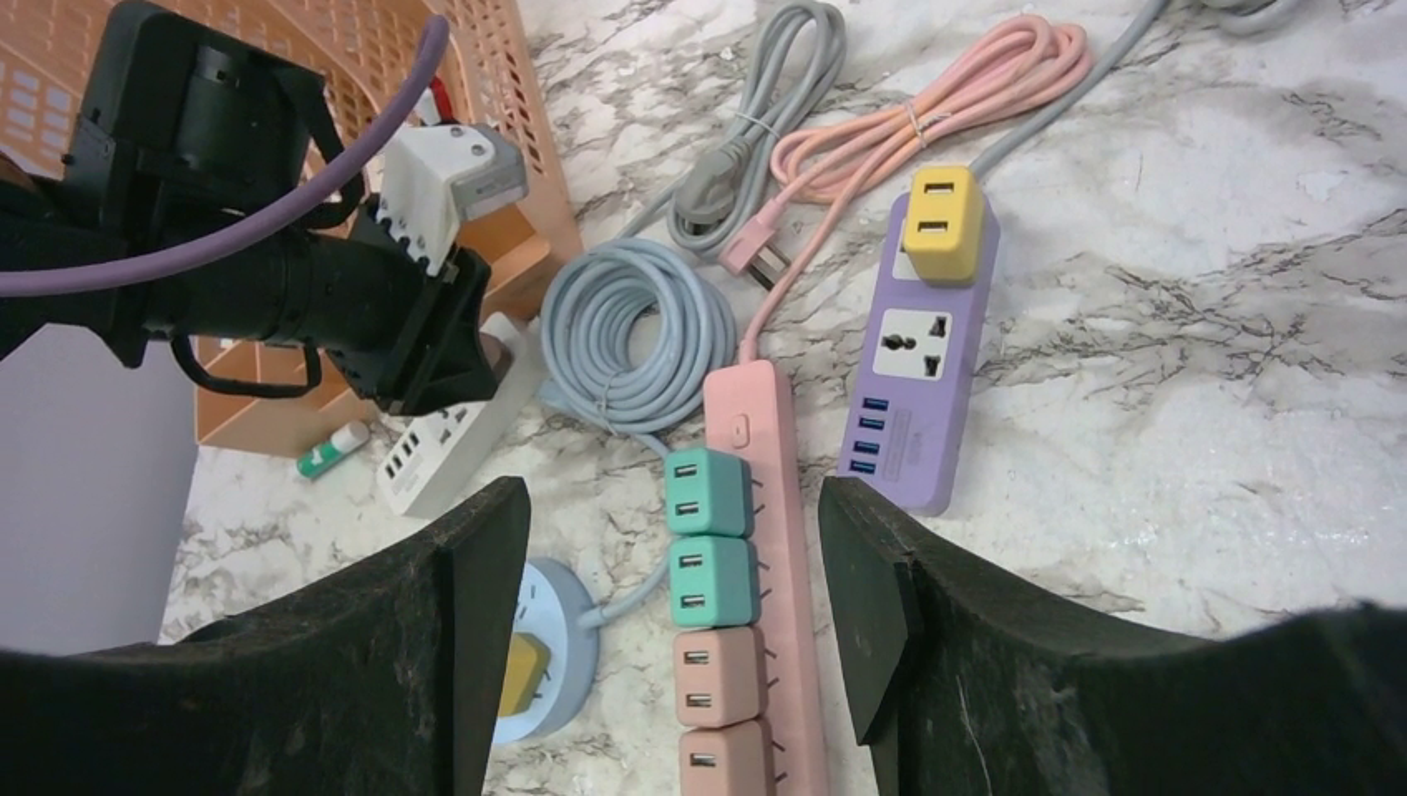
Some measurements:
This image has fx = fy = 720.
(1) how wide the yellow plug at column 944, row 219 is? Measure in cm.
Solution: 3 centimetres
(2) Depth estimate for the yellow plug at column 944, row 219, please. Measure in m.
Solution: 0.31 metres
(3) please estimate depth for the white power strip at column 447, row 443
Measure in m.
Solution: 0.49 metres
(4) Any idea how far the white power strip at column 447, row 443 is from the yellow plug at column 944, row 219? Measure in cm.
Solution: 35 centimetres
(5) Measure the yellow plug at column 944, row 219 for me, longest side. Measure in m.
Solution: 0.05 metres
